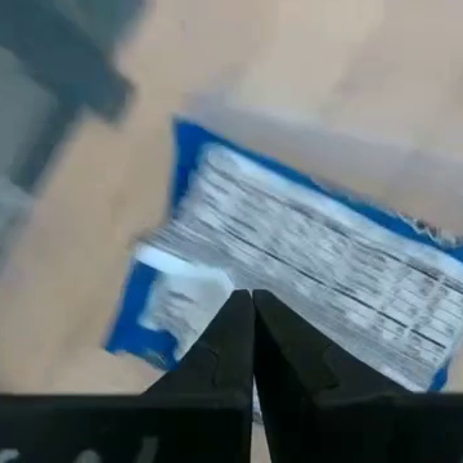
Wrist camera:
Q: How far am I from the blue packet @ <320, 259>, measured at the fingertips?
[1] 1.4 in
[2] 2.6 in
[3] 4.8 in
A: 2
